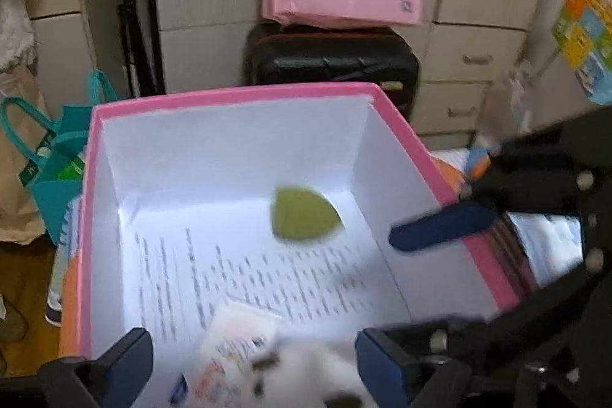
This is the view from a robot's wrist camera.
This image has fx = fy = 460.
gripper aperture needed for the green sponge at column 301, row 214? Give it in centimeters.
around 5.3cm

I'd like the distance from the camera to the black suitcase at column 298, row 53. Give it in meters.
around 0.844m

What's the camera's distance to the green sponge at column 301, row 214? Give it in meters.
around 0.357m

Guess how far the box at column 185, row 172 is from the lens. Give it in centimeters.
around 34.7cm

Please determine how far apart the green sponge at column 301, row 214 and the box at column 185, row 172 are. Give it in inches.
around 3.8in

